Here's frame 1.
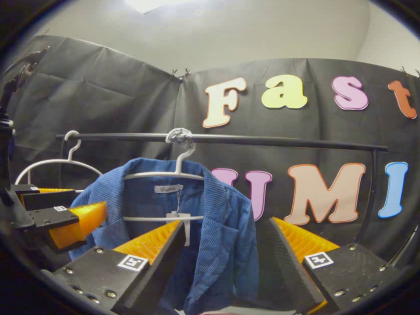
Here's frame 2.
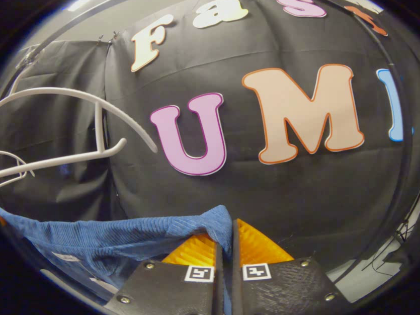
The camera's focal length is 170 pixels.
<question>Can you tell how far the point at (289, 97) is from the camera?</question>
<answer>384 mm.</answer>
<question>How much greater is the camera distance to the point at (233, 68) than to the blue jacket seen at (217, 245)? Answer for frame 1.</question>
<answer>677 mm.</answer>
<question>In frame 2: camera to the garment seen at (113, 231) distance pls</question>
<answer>107 mm.</answer>
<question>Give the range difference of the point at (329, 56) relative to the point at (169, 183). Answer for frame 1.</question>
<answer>331 mm.</answer>
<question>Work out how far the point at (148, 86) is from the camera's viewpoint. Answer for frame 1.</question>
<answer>885 mm.</answer>
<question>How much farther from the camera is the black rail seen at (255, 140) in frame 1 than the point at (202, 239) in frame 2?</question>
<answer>187 mm.</answer>
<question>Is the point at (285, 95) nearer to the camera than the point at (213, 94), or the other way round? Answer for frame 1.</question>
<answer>The point at (285, 95).</answer>
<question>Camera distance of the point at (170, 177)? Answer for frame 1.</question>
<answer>296 mm.</answer>
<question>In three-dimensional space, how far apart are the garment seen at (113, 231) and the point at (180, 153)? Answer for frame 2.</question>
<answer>467 mm.</answer>
